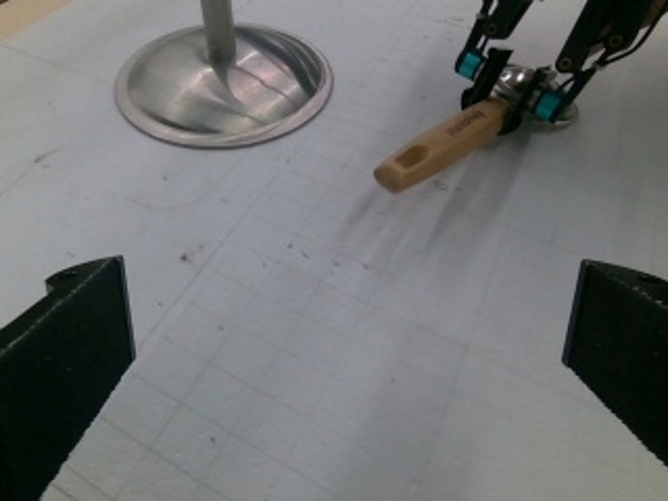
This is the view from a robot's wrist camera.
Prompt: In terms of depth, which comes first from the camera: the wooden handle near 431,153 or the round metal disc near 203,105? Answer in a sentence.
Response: Depth-wise, of the wooden handle near 431,153 and the round metal disc near 203,105, the nearer is the wooden handle.

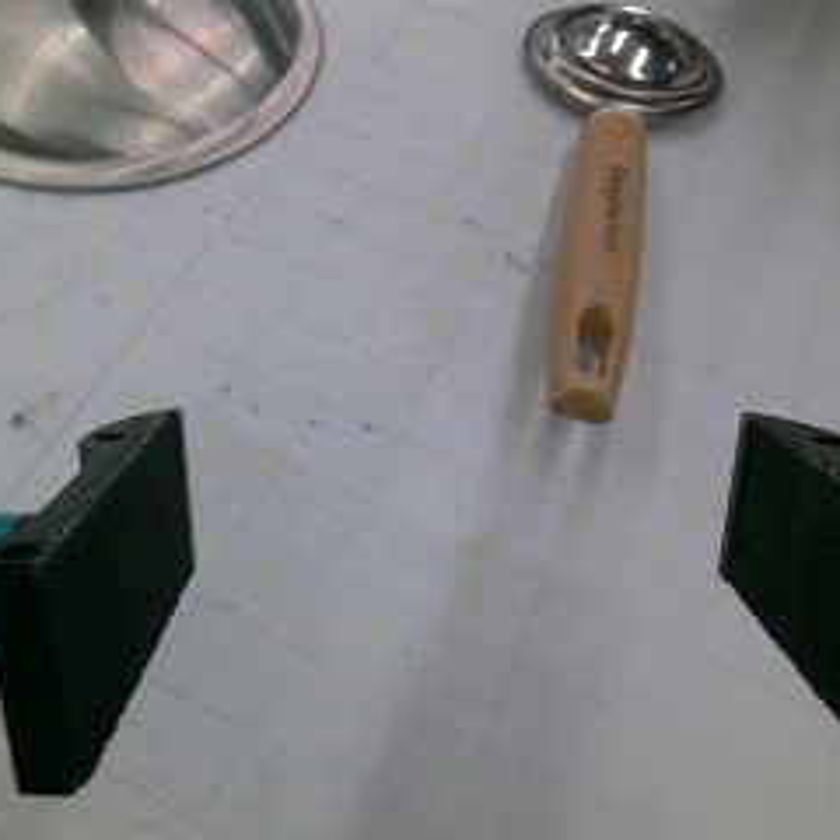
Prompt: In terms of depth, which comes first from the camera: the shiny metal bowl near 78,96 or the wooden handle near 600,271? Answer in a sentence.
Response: Depth-wise, of the shiny metal bowl near 78,96 and the wooden handle near 600,271, the nearer is the wooden handle.

